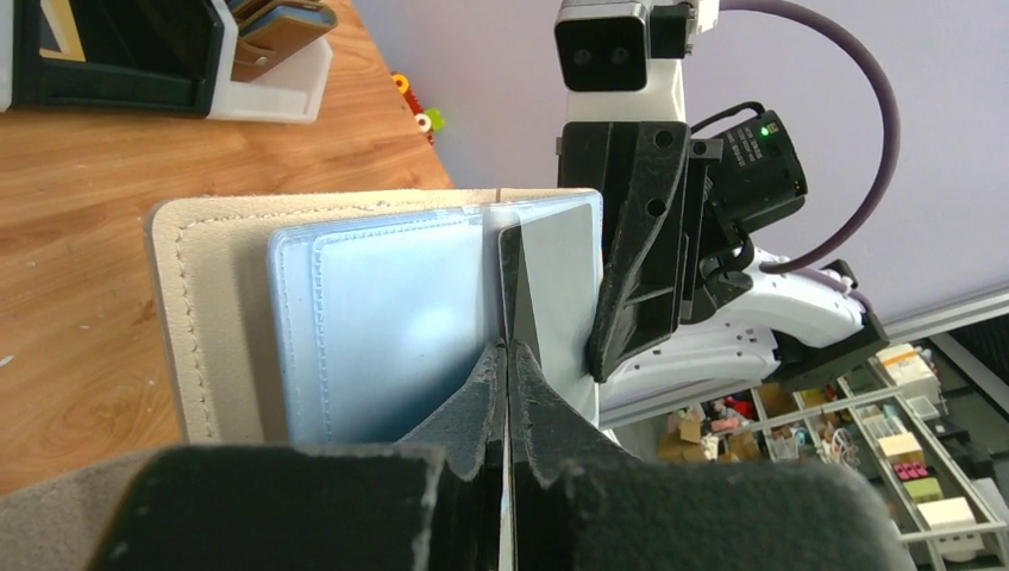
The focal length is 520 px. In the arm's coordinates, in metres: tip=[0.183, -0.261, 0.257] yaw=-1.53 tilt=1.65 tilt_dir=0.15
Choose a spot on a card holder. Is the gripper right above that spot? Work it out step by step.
Card holder: at (271, 42)
Going straight down, the gripper lands at: (82, 535)
Gap right in the image ~ -0.090 m, ignoring height (the point only appears right of the landing spot because of the viewpoint)
Gap up in the image ~ 0.320 m
Image right, in the arm's axes = (cos(yaw), sin(yaw)) = (cos(-1.53), sin(-1.53)) = (0.041, -0.999)
Image up, in the arm's axes = (-sin(yaw), cos(yaw)) = (0.999, 0.041)
Move = gap right * image right + gap up * image up = -0.090 * (0.041, -0.999) + 0.320 * (0.999, 0.041) = (0.316, 0.103) m
Goal = tip + move = (0.183, -0.261) + (0.316, 0.103) = (0.499, -0.158) m
Distance to move = sqrt(0.316**2 + 0.103**2) = 0.332 m
Lined up (within 0.02 m)? 0.332 >= 0.02, so no
